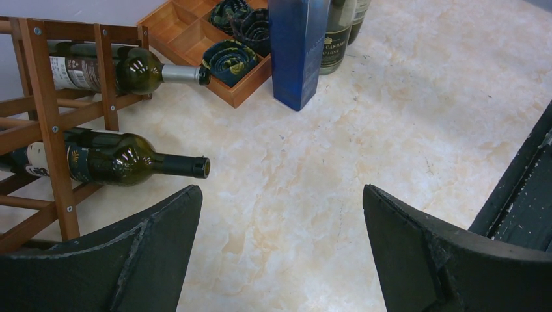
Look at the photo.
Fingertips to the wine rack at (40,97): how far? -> 315 mm
